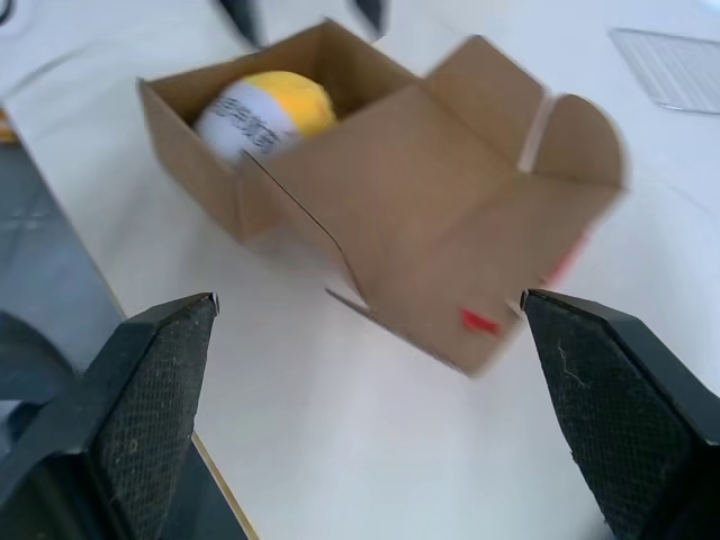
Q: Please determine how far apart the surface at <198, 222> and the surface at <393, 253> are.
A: Best guess: 12.6 centimeters.
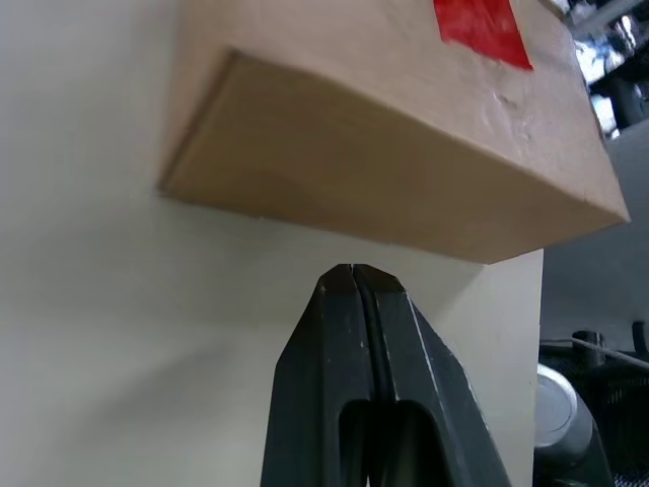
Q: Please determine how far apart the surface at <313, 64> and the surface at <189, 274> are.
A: Best guess: 6.4 centimeters.
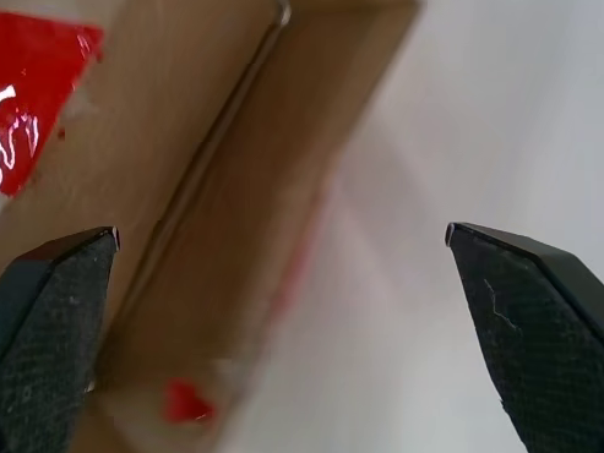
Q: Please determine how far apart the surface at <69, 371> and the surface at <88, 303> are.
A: Best guess: 1.3 centimeters.
